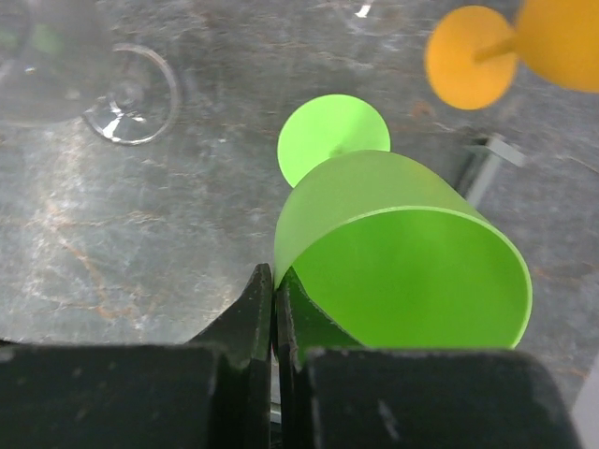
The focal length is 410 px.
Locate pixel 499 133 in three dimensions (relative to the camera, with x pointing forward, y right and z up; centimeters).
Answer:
(33.0, 15.9, 7.3)

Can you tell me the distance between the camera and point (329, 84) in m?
0.298

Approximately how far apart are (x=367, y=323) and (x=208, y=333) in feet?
0.318

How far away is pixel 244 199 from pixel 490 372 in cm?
27.6

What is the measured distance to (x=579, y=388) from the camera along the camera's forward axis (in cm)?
39.7

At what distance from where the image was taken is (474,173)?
31.8 centimetres

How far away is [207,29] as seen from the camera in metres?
0.275

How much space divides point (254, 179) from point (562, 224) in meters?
0.269

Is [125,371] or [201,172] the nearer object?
[125,371]

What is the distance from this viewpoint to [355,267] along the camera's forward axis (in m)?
0.183

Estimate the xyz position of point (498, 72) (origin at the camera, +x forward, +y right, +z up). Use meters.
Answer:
(0.317, 0.153, 0.117)

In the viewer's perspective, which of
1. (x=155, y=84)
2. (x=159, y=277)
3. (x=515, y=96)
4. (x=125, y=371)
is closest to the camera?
(x=125, y=371)

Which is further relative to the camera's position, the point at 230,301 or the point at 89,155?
the point at 230,301

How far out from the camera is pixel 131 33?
267 mm

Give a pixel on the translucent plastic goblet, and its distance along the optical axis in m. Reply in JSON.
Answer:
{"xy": [53, 70], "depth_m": 0.096}

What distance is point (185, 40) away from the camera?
274 mm

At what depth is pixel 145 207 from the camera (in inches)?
11.41

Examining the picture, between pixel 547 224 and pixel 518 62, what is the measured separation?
0.137 meters
